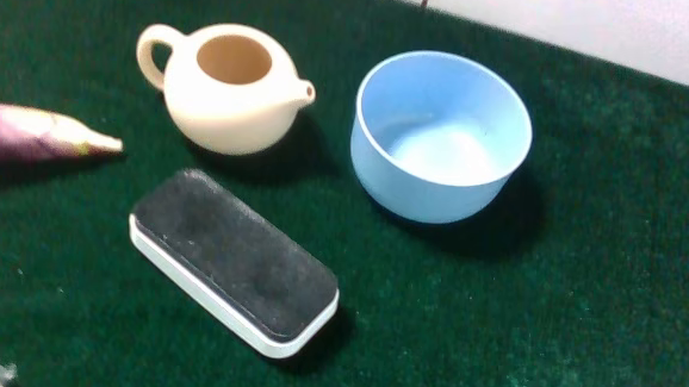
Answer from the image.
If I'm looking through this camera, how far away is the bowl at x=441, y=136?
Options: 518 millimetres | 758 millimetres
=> 518 millimetres
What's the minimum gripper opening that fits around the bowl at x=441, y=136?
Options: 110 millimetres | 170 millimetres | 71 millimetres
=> 110 millimetres
